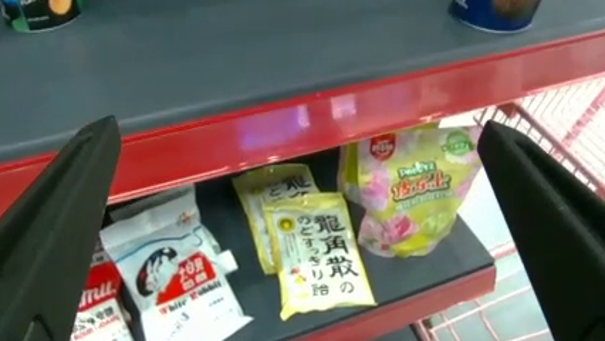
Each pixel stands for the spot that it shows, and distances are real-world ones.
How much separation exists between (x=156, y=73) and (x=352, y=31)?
0.508 feet

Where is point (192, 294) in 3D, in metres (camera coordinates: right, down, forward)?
(-0.146, 0.164, 0.614)

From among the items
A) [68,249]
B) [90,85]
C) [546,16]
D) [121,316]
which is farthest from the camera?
[121,316]

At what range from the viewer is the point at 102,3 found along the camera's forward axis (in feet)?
1.292

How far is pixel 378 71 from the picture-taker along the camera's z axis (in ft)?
1.087

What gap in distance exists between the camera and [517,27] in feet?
1.217

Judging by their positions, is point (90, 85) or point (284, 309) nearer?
point (90, 85)

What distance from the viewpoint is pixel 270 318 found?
635 millimetres

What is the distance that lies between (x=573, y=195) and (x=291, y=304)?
56.4 centimetres

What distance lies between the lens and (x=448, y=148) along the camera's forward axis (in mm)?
627

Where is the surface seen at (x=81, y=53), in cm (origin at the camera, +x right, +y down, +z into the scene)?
(-16.6, -8.8, 33.8)

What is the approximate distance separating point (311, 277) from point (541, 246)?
568mm

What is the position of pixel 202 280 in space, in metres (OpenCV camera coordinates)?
(-0.135, 0.148, 0.625)

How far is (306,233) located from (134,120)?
0.448m

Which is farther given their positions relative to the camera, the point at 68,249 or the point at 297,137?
the point at 297,137

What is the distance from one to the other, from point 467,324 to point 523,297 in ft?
0.693

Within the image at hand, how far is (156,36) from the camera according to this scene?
0.356m

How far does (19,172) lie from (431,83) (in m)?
0.278

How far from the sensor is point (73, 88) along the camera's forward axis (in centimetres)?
30.7

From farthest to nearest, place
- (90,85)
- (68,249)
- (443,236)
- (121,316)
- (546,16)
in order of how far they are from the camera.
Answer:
(443,236) → (121,316) → (546,16) → (90,85) → (68,249)

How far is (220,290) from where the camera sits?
626mm

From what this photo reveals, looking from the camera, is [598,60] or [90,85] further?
[598,60]

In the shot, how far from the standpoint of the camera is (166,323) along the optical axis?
595mm
